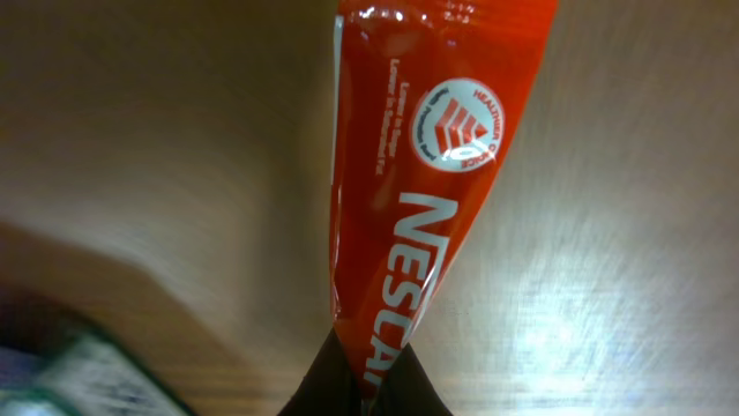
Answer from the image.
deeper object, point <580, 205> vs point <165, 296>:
point <165, 296>
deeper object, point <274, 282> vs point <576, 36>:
point <274, 282>
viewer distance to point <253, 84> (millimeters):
97
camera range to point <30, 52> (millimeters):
95
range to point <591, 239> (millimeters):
112
